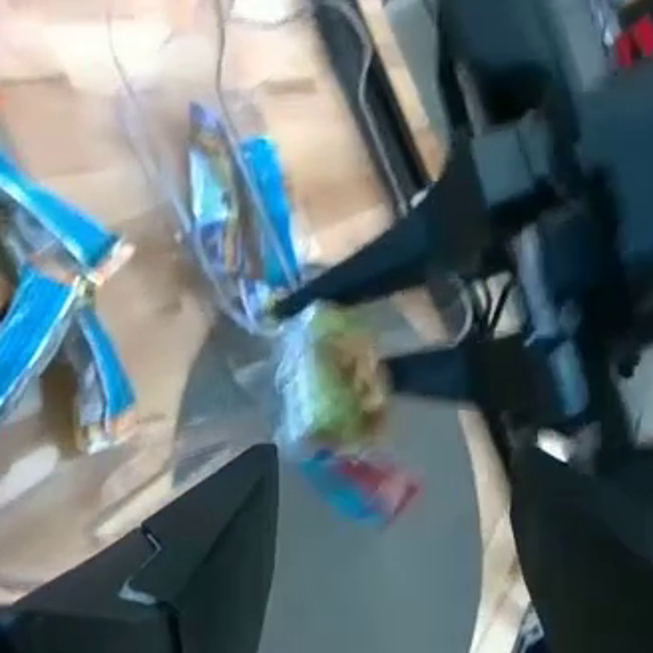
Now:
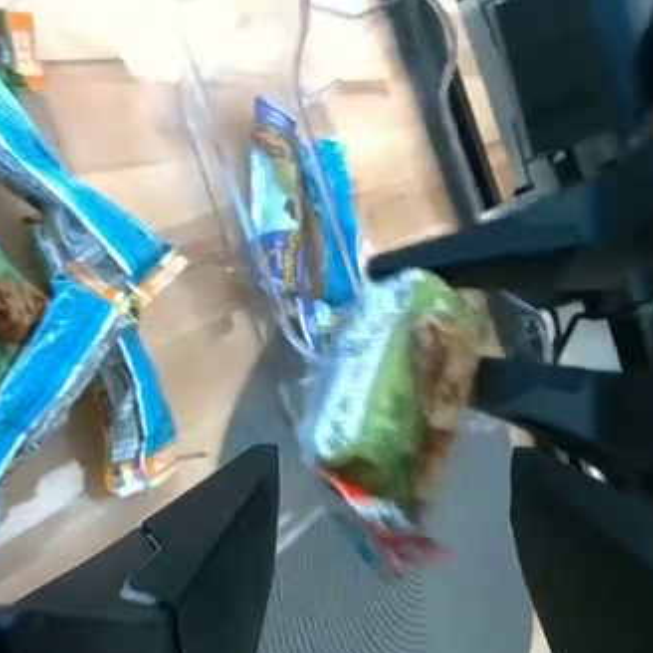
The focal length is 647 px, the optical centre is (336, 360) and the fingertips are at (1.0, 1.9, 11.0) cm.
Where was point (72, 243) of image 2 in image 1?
[32, 239]
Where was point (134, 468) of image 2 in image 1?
[100, 430]
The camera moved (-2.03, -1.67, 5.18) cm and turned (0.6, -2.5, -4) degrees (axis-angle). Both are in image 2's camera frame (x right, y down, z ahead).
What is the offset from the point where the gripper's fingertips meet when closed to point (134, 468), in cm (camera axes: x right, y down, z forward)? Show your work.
Match in image 1: (100, 430)
Lens distortion: small
Corrected for the turn = (100, 430) rotated by (-0.6, 2.5, 4) degrees = (127, 420)
Parallax in y = 420 - 468 = -48 px
Pixels from centre = 420 - 360 = 60 px
Depth = (focal length * move down - pixels from centre * move ahead) / parallax = (647 * (-1.67) - 60 * 5.18) / (-48) = (-1080.49 - 310.8) / (-48) = -1391.29 / (-48) = 29.0 cm
Right of the camera = (x - centre x) * depth / focal length = (134 - 336) * 29.0 / 647 = -9.1 cm
Down from the camera = (y - centre y) * depth / focal length = (468 - 360) * 29.0 / 647 = 4.8 cm
Offset = (right, down, depth) - fingertips = (-9.1, 4.8, 29.0) - (1.0, 1.9, 11.0) = (-10.1, 2.9, 18.0) cm
Would closing now pinch that exact spot? no
